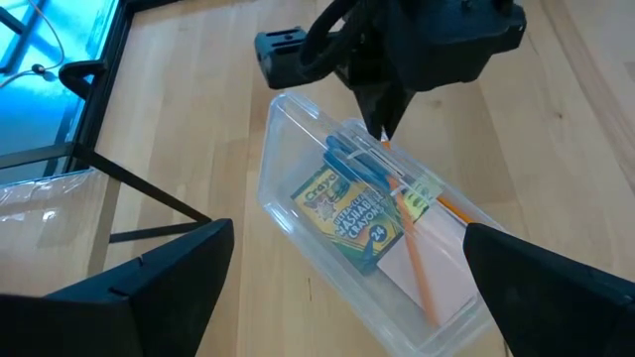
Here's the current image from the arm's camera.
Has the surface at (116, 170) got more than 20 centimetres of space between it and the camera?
yes
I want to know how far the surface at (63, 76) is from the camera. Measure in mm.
Its depth is about 503 millimetres.
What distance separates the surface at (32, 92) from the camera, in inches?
22.3 inches.
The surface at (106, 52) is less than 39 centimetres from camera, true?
no
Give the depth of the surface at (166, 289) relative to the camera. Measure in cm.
I'd say 6.9 centimetres.
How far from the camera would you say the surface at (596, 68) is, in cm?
The depth is 34.6 centimetres.
